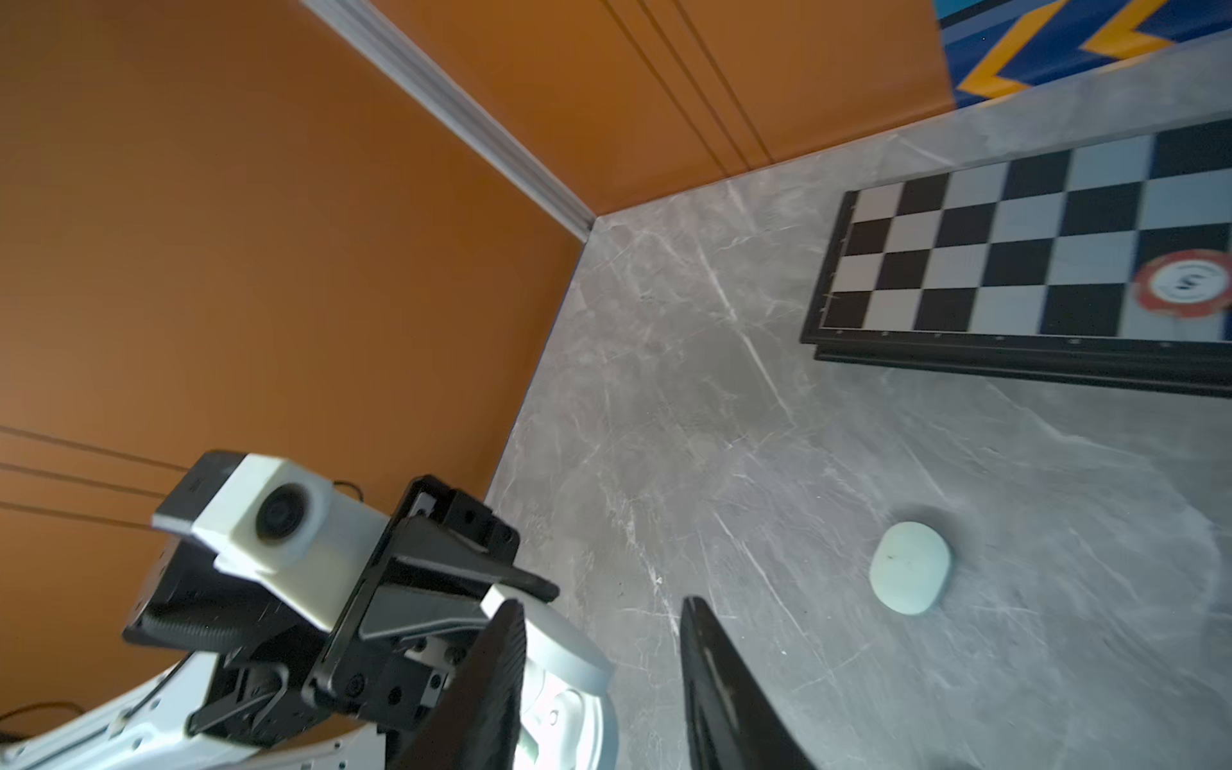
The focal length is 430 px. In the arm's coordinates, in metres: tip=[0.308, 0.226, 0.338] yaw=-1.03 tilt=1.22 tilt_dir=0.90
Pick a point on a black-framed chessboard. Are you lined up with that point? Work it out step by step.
Black-framed chessboard: pixel (1050, 265)
Spot straight below the gripper: (932, 665)
Error right in the picture ≈ 0.160 m
Error up in the picture ≈ 0.212 m
Picture right, in the arm's axes = (cos(yaw), sin(yaw)) = (cos(-1.03), sin(-1.03)) = (0.515, -0.857)
Picture up, in the arm's axes = (-sin(yaw), cos(yaw)) = (0.857, 0.515)
Move = error right * picture right + error up * picture up = 0.160 * (0.515, -0.857) + 0.212 * (0.857, 0.515) = (0.264, -0.028) m
Target = tip + move = (0.308, 0.226) + (0.264, -0.028) = (0.572, 0.198) m
Distance to move = sqrt(0.264^2 + (-0.028)^2) = 0.265 m
Lined up (within 0.02 m)? 0.265 >= 0.02, so no
